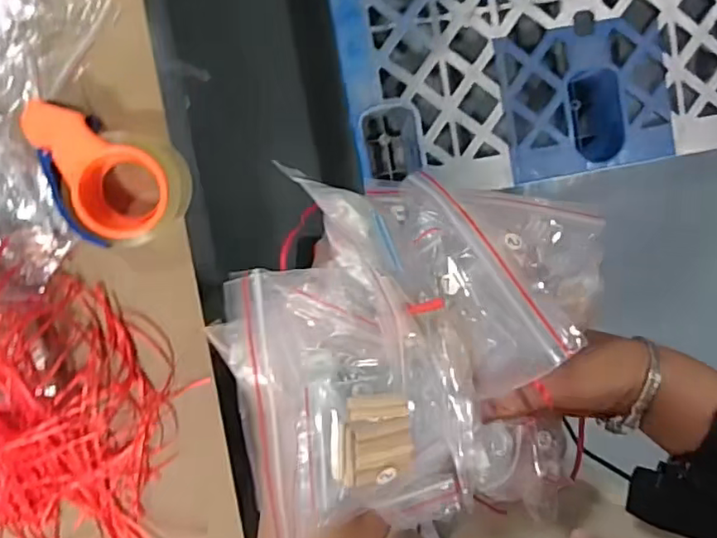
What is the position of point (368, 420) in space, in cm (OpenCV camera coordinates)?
(0.5, 7.1, 28.5)

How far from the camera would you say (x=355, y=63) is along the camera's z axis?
110.3 centimetres

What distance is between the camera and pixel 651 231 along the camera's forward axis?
4.355 feet

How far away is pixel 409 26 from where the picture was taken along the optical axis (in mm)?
1091

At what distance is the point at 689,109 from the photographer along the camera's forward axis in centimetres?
115.4

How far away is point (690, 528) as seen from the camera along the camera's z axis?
13.98 inches

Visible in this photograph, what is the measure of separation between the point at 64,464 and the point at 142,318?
0.532 ft

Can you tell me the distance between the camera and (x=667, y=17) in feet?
3.639

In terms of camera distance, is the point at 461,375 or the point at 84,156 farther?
the point at 84,156

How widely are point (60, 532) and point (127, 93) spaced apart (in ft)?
1.489

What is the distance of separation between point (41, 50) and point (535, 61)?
2.942 feet

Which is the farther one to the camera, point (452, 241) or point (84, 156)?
point (84, 156)

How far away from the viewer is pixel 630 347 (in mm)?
347

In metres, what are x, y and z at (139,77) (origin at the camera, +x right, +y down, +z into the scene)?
(-0.208, -0.184, 0.558)

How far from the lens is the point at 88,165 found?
1.712 feet

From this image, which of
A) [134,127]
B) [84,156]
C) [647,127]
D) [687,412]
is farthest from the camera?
[647,127]

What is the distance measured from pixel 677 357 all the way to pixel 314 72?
1093 mm

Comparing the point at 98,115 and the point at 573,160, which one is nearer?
the point at 98,115

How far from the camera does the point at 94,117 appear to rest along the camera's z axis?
56.3cm

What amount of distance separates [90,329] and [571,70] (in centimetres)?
101.6

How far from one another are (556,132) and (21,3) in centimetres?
96.2

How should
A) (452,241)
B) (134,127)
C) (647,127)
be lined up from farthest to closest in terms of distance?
(647,127)
(134,127)
(452,241)

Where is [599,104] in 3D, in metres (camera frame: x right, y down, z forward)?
(0.510, -0.347, 1.198)
